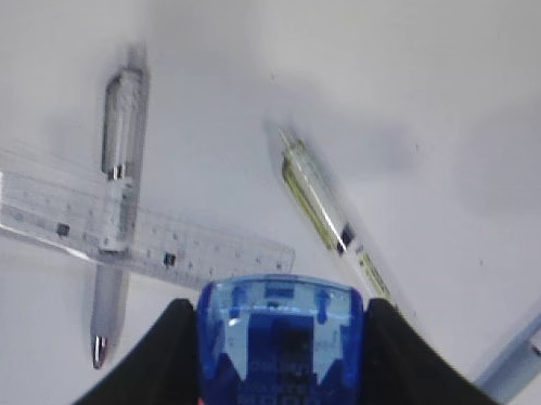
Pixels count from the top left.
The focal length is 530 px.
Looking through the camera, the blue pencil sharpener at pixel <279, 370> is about 10.8 centimetres away.
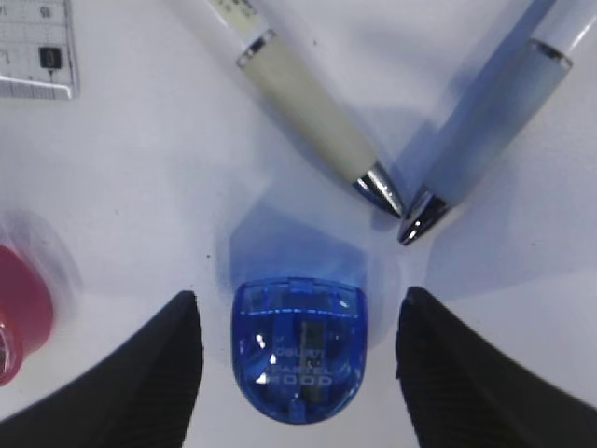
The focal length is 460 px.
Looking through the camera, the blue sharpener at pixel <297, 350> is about 12.1 centimetres away.
